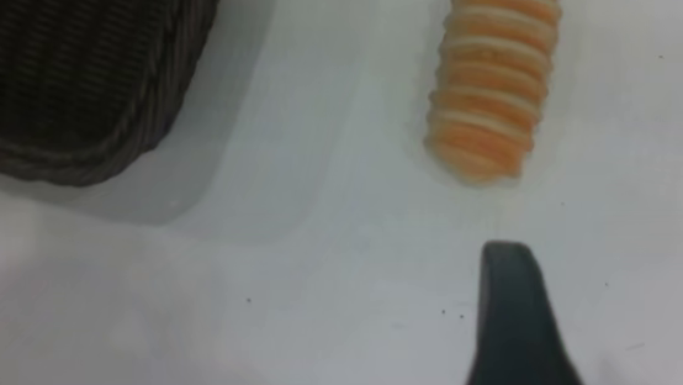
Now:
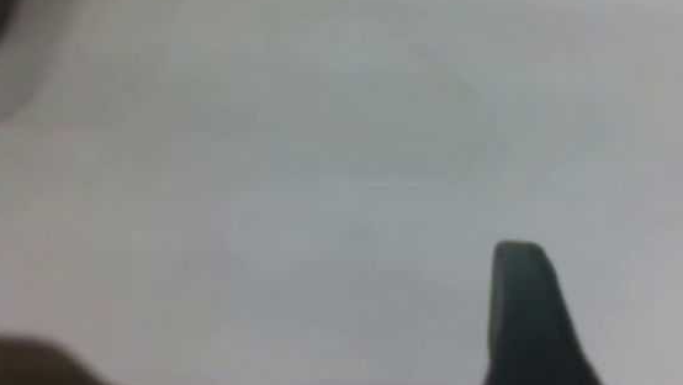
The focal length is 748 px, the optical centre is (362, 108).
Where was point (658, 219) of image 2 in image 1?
out of view
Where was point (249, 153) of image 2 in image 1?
[405, 293]
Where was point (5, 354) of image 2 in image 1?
out of view
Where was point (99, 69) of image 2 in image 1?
[257, 176]
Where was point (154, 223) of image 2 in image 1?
[301, 363]
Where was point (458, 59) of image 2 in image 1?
[654, 204]
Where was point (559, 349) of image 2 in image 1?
on the gripper
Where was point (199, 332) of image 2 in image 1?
out of view
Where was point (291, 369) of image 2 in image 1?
out of view
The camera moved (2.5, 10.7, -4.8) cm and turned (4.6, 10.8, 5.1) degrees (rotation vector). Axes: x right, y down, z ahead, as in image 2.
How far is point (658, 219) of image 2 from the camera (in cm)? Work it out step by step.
In image 1: out of view, so can't triangulate
Depth by eye ≈ 44.0 cm
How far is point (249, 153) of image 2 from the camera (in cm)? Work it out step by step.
In image 1: (405, 293)
Lens distortion: small
Corrected for the turn = (405, 293) rotated by (-4.6, -10.8, -5.1) degrees = (282, 361)
Shift in y = 361 - 153 = 208 px
Pixels from centre = 361 - 108 = 253 px
Depth = (focal length * move down - pixels from centre * move ahead) / shift = (748 * 10.7 - 253 * (-4.8)) / 208 = (8003.6 - (-1214.4)) / 208 = 9218 / 208 = 44.3 cm
